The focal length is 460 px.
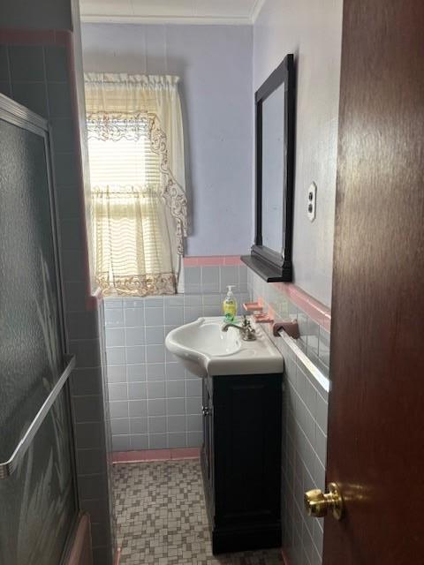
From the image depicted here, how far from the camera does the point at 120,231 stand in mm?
2607

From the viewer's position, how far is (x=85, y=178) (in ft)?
5.57

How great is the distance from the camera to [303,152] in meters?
1.69

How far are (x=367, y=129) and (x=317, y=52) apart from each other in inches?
36.2

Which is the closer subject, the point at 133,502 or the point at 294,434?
the point at 294,434

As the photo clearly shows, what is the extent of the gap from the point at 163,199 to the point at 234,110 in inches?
25.0

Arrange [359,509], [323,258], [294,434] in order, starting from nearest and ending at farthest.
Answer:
[359,509] → [323,258] → [294,434]

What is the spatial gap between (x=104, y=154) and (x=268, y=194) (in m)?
0.94

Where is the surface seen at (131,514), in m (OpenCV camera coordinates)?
(-0.42, 1.21, 2.43)

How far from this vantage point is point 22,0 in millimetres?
1554

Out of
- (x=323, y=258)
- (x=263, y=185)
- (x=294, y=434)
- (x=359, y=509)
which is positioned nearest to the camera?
(x=359, y=509)

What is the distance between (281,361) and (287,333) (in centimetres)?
24

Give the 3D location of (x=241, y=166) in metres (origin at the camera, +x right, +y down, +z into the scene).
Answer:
(0.17, -0.67, 2.66)

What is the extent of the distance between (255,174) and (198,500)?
180 cm

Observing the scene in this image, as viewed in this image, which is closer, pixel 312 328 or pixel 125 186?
pixel 312 328

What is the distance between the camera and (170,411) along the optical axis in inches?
112

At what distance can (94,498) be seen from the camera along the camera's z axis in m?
1.83

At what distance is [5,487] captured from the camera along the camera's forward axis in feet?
3.69

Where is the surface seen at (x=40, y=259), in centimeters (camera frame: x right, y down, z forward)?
(-55, -7, 148)

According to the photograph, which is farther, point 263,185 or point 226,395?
point 263,185

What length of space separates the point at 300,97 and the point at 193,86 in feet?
3.45

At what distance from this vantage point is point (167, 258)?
2682 mm

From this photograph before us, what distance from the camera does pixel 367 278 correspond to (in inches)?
29.4
